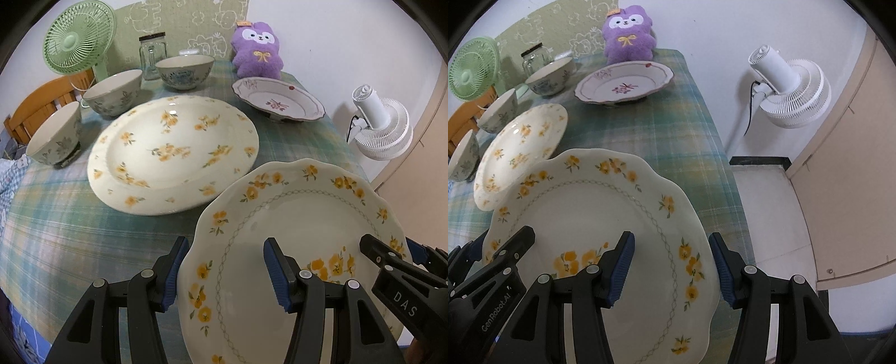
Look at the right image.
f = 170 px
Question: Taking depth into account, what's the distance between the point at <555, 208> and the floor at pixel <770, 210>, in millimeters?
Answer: 1117 mm

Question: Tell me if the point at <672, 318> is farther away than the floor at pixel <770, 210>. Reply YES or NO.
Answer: NO

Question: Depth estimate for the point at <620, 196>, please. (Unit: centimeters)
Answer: 13.5 cm

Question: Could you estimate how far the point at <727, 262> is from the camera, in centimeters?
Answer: 8.2 cm

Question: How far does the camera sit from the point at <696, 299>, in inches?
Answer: 3.4 in

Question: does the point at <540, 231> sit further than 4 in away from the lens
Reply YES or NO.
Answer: YES

